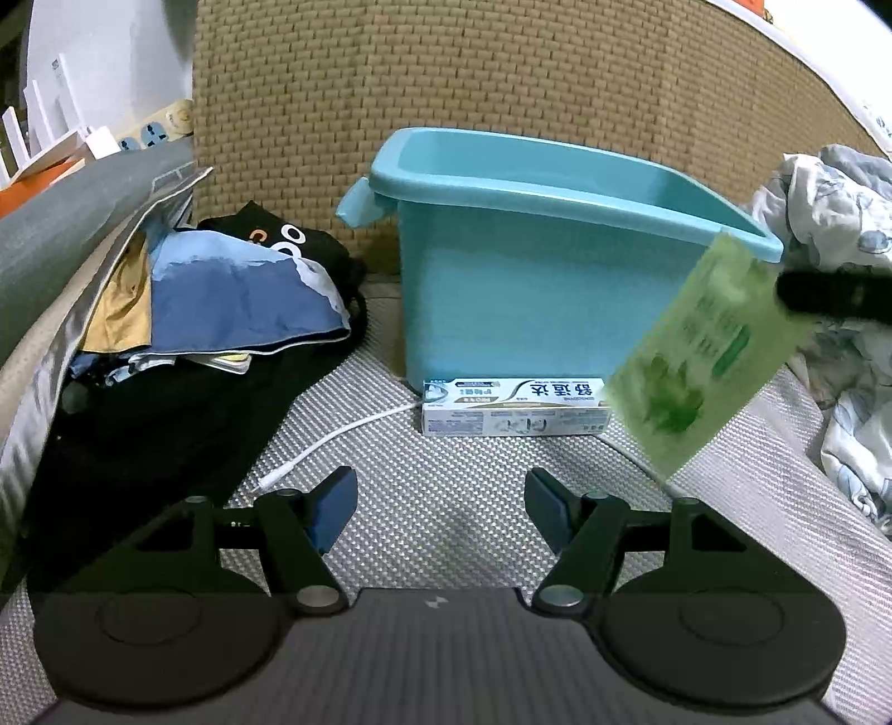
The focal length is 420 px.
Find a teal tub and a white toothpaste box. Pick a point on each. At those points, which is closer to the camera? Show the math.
Teal tub: pixel (534, 295), depth ≈ 22.8 cm
White toothpaste box: pixel (513, 406), depth ≈ 25.1 cm
Compare the depths: 22.8 < 25.1
Answer: teal tub
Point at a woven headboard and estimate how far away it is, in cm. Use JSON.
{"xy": [502, 83], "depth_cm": 35.6}
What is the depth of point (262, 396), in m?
0.251
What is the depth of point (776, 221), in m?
0.303
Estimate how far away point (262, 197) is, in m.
0.408
